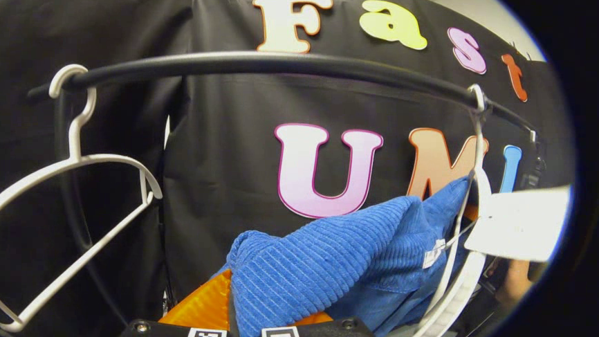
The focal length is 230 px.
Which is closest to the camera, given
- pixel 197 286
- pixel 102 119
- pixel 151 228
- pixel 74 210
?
pixel 74 210

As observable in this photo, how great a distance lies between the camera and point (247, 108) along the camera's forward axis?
2.087 ft

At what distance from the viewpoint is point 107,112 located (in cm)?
31.6

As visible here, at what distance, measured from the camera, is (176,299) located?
2.191 ft

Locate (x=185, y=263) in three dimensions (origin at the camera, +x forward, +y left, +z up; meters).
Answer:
(0.641, 0.383, -0.394)

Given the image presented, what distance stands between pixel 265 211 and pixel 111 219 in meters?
0.440

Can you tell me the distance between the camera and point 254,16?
585mm

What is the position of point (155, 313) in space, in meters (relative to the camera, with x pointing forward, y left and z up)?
(0.569, 0.526, -0.687)

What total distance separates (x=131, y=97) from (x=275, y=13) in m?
0.560

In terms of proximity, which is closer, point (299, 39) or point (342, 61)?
point (342, 61)

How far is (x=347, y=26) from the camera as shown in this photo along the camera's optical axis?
566 millimetres

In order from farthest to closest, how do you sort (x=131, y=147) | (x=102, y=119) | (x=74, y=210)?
(x=131, y=147) → (x=102, y=119) → (x=74, y=210)

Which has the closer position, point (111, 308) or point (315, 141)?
point (111, 308)

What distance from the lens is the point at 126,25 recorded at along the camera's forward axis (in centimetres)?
27.9

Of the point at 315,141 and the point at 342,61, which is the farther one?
the point at 315,141

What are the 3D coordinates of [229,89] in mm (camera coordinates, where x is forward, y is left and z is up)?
(628, 206, 284)

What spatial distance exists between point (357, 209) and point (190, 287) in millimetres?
684

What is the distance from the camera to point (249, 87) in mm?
633

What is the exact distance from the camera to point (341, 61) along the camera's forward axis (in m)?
0.127

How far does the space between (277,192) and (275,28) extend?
60.4 centimetres

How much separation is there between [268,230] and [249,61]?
60.3cm

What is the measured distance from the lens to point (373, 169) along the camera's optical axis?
0.635 meters

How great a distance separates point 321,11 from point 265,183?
67.6cm
